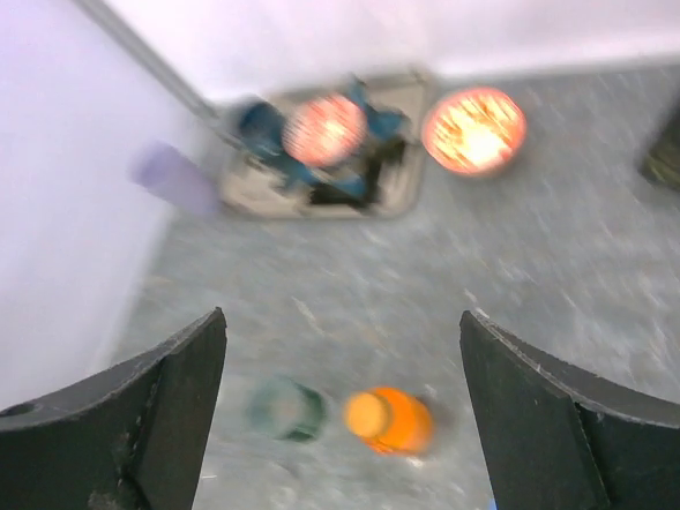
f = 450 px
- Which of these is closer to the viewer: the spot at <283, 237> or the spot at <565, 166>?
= spot at <565, 166>
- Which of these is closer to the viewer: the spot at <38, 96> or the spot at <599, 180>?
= spot at <599, 180>
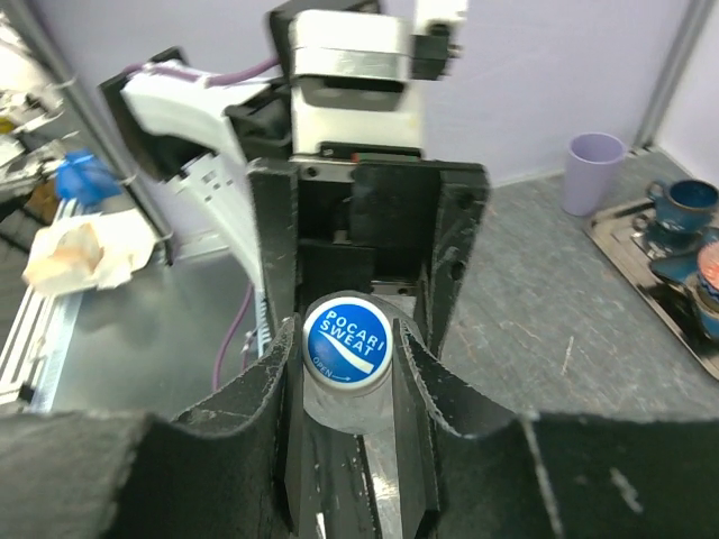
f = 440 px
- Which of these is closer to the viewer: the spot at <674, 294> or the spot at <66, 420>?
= spot at <66, 420>
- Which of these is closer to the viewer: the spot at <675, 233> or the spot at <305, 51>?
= spot at <305, 51>
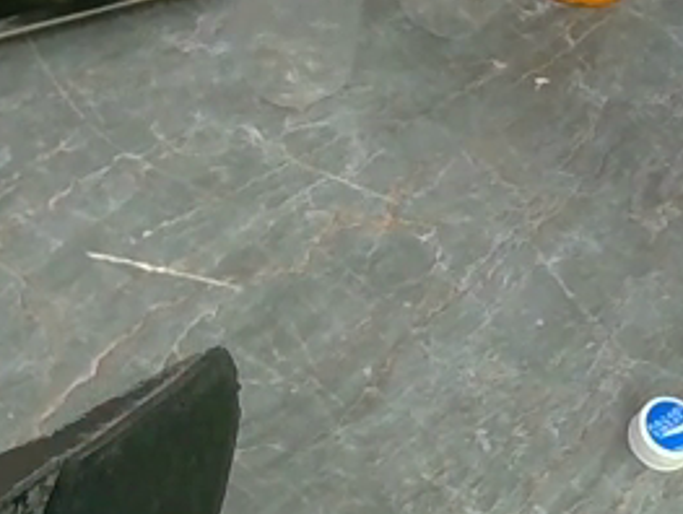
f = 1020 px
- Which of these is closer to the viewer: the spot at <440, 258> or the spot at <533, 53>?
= spot at <440, 258>
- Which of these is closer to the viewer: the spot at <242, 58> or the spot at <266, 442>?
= spot at <266, 442>
